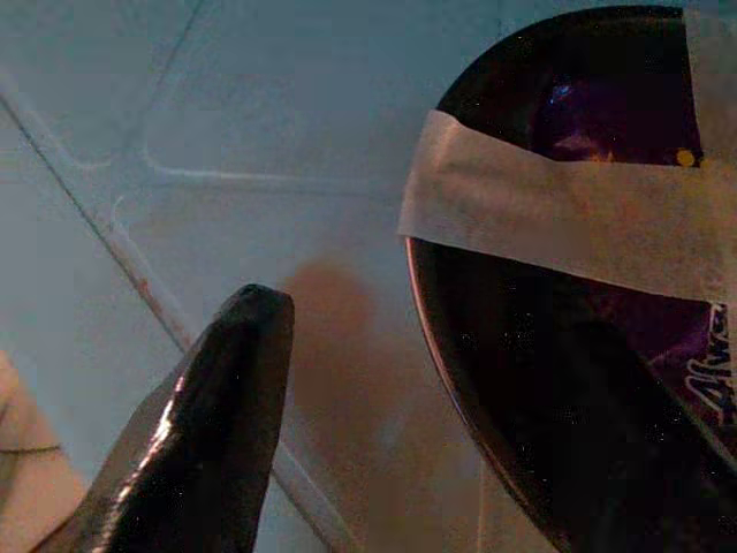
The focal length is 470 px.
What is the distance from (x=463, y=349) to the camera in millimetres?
84

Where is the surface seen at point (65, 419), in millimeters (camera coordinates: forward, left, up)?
(110, 71, -35)

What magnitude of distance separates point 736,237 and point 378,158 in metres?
0.10

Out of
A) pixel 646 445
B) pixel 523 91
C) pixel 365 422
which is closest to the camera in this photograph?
pixel 646 445

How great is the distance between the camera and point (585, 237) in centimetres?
11.8

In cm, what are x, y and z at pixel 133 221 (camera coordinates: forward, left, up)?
(13.4, 6.8, 1.4)

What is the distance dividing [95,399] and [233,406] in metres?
0.06

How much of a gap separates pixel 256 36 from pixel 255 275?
10.3 cm

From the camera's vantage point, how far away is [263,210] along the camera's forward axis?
0.14 m

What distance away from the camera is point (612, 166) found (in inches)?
5.04

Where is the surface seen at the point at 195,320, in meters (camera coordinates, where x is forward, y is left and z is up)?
(0.121, 0.045, -0.013)

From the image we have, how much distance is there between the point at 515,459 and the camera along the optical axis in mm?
74

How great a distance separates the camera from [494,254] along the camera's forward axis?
4.02 inches

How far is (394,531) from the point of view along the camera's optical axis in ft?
0.30

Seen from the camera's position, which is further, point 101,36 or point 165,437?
point 101,36

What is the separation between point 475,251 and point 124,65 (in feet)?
0.46

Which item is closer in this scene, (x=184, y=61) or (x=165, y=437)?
(x=165, y=437)

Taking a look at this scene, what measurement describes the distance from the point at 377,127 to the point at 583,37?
0.07 m

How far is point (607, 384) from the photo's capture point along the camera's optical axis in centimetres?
6.6

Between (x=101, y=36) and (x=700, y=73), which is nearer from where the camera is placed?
(x=700, y=73)

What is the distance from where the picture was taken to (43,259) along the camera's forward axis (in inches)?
4.99

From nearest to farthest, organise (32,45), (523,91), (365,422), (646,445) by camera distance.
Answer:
(646,445)
(365,422)
(523,91)
(32,45)

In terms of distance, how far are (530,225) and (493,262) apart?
0.072ft
